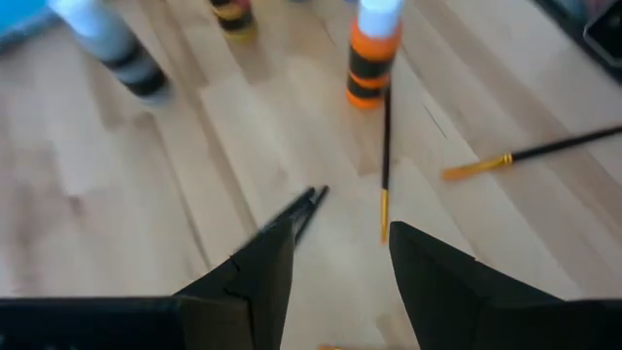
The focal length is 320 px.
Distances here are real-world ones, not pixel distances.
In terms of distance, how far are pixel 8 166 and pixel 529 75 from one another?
455 mm

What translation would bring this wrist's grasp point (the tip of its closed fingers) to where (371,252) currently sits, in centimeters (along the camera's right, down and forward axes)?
(3.2, 3.5, 11.9)

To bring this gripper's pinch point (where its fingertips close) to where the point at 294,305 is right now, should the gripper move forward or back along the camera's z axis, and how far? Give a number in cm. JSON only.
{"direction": "forward", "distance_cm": 11.0}

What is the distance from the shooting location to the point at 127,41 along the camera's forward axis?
0.736ft

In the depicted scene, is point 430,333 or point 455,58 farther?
point 455,58

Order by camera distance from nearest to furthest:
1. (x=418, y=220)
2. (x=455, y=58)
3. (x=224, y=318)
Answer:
(x=224, y=318) < (x=418, y=220) < (x=455, y=58)

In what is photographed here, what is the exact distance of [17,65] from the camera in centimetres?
30.3

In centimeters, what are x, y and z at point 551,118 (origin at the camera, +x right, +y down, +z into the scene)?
(19.5, -4.9, 25.5)

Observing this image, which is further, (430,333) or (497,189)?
(497,189)

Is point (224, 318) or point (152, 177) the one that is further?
point (152, 177)

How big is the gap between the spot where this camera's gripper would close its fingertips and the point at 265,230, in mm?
139

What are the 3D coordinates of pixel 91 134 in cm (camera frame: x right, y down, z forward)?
(-19.5, -3.8, 27.4)

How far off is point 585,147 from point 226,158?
28.6 centimetres

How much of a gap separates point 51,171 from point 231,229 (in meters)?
0.168

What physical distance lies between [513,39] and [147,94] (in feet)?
1.077

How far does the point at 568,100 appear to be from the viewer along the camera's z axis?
259mm

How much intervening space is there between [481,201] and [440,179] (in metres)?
0.034

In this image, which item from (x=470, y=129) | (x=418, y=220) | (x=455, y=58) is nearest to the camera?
(x=418, y=220)

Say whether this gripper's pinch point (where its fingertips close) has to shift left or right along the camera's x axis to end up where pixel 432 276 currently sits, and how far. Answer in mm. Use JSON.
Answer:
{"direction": "right", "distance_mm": 19}

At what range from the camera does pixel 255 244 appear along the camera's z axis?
8.6 cm

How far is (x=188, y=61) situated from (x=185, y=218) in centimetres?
15.0

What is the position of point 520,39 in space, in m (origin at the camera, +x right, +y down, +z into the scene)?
(0.187, -0.125, 0.282)

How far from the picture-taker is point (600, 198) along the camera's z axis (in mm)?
232

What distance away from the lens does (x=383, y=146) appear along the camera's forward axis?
0.255 m

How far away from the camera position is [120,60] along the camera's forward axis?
0.751 feet

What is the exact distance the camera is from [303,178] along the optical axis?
0.250m

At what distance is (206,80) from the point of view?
286 millimetres
